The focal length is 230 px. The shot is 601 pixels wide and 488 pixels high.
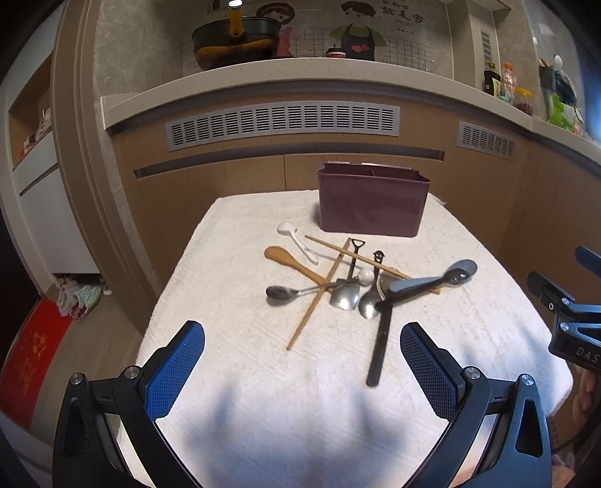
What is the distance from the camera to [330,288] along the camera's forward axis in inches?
11.15

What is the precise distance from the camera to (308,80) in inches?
17.14

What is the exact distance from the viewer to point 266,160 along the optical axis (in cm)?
54.5

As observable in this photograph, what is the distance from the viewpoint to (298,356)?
209 mm

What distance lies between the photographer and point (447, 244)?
35.7 cm

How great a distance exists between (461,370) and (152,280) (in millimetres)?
874

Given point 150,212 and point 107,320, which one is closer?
point 150,212

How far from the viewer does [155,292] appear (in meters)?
0.71

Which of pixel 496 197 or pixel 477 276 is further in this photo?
pixel 496 197

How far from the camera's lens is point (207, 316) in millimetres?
253

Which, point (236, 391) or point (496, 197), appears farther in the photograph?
point (496, 197)

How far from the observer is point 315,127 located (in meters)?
0.50

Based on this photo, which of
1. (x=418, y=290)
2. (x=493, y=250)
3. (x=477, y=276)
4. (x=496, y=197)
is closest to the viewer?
(x=418, y=290)

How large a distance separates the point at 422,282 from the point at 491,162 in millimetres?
607

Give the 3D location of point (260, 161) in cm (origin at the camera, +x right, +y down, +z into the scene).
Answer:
(-10.0, -20.5, 54.5)

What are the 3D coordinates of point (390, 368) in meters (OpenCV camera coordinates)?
(0.087, 0.119, 0.188)

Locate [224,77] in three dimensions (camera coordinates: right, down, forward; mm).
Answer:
(-170, -376, 401)

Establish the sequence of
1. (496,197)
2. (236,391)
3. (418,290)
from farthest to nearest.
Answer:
1. (496,197)
2. (418,290)
3. (236,391)

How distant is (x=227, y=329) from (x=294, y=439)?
0.462 ft

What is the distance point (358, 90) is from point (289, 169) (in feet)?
0.87

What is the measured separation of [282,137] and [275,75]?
155mm

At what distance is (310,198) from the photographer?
1.738 ft

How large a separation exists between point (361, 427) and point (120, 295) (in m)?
0.84
